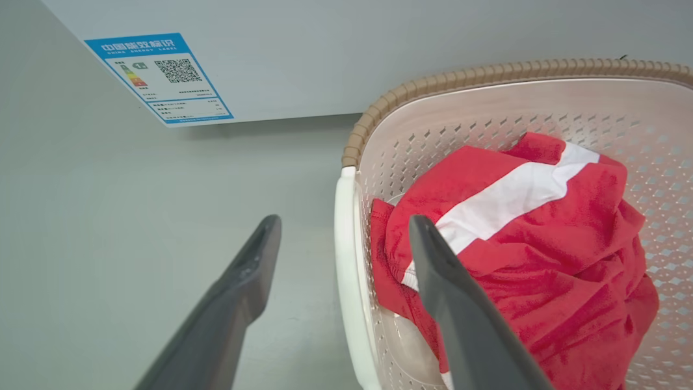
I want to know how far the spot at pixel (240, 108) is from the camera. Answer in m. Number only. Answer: 0.296
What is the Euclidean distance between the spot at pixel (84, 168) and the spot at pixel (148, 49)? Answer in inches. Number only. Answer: 7.2
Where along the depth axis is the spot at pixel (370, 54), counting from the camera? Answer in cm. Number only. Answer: 24.4
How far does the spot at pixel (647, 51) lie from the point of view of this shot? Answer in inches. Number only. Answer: 10.4
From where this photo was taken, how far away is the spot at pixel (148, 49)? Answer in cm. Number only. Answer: 22.0
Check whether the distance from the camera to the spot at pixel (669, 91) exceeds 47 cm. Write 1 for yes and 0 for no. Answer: 0
